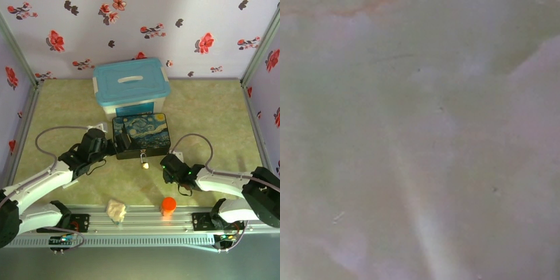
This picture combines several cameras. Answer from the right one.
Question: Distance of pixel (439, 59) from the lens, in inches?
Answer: Around 4.2 in.

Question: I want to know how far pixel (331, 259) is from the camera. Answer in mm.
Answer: Roughly 106 mm.

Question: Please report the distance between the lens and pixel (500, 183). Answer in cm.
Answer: Close to 9.8 cm.

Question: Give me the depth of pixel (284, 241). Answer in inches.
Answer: Pixel (284, 241) sits about 4.4 in away.

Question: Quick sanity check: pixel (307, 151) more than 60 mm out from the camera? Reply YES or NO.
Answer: YES

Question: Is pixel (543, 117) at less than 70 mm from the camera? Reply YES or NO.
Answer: NO

